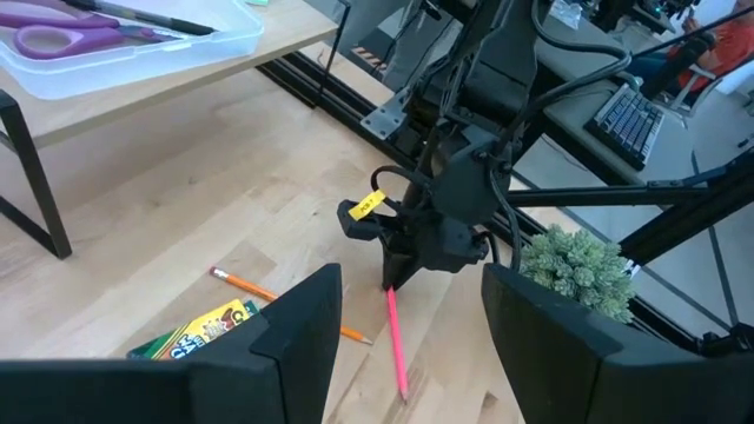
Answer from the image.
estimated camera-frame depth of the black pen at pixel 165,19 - 34.7 centimeters
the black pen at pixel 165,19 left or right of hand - left
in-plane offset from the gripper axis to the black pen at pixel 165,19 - left 20.9 centimeters, up 10.7 centimeters
